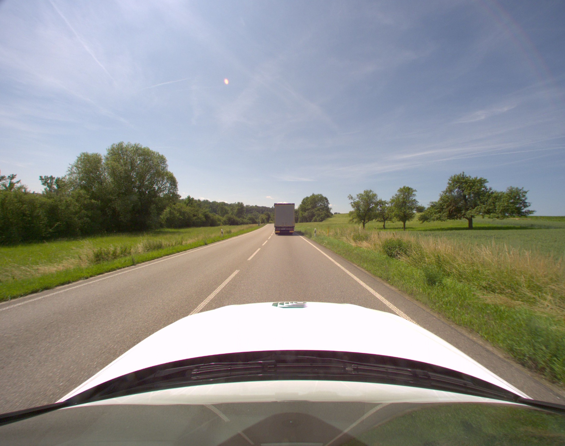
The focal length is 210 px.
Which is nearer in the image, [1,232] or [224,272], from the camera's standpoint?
[224,272]

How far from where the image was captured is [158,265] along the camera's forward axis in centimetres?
779

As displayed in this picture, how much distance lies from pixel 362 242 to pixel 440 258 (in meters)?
5.30

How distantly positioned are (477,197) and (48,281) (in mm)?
35904

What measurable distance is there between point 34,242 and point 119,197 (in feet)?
37.7

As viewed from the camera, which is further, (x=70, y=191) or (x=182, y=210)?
(x=182, y=210)

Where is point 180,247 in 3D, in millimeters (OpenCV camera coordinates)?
(-6252, 1509, 12420)

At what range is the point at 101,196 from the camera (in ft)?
97.1

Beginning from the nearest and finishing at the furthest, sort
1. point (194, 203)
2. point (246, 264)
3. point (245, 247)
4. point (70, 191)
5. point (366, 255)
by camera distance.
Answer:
point (246, 264) < point (366, 255) < point (245, 247) < point (70, 191) < point (194, 203)

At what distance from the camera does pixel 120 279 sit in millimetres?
5972

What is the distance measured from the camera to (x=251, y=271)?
6.70 meters

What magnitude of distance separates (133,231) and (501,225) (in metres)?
56.3

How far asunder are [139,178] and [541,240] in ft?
155

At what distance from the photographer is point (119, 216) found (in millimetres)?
33851

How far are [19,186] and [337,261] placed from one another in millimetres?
32383

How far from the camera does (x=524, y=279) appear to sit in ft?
13.5

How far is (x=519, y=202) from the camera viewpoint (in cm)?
2475

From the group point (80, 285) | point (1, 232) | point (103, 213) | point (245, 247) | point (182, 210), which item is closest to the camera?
point (80, 285)

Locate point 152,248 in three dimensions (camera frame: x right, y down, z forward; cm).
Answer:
(-788, 154, 1243)

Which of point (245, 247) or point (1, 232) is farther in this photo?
point (1, 232)

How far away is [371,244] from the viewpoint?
10.2 m

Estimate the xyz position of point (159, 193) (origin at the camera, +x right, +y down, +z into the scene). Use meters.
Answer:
(-25.61, -5.54, 42.74)

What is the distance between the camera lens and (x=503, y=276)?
427 centimetres
